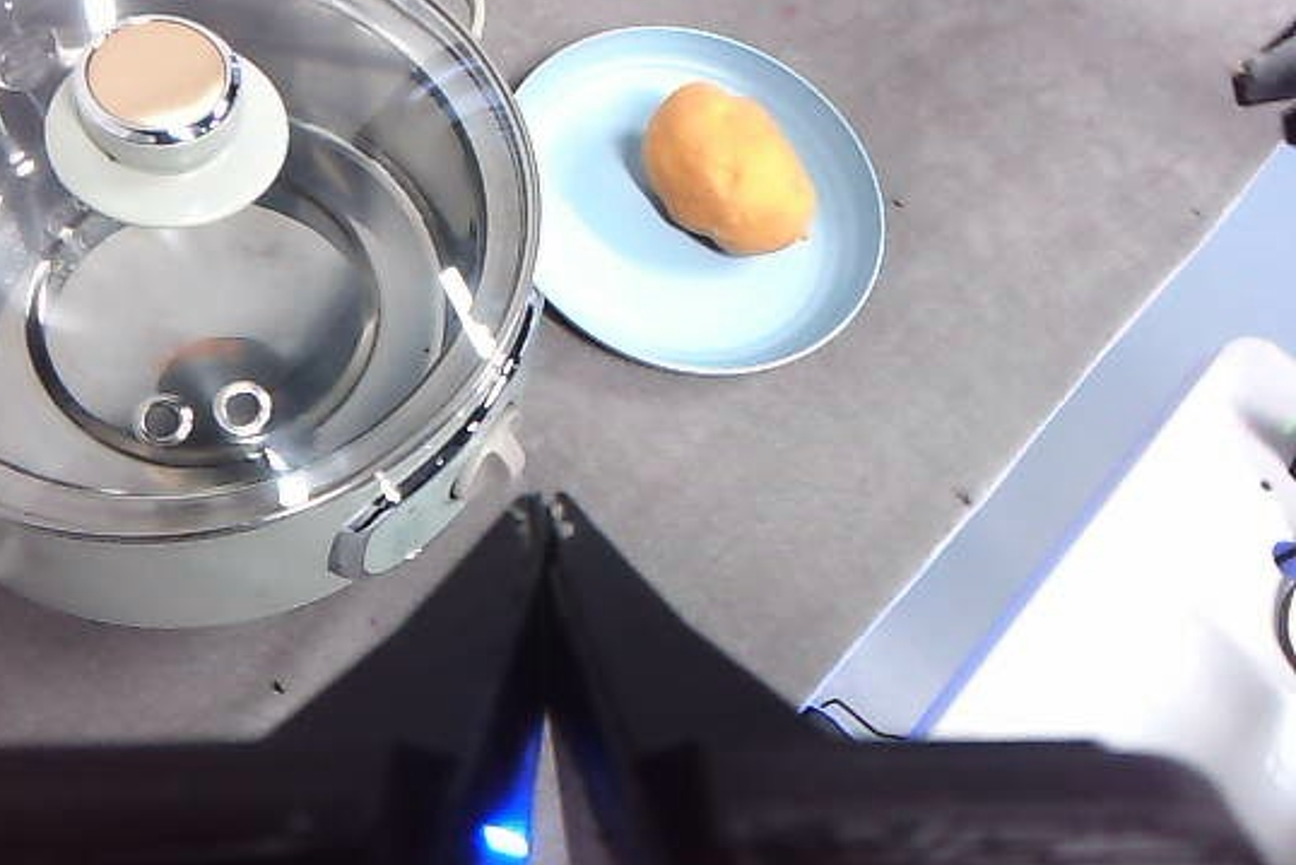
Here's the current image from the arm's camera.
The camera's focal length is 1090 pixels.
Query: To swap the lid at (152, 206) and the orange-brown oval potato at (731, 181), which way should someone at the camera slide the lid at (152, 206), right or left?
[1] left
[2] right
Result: [2]
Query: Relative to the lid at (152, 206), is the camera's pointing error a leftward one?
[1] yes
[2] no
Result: [2]
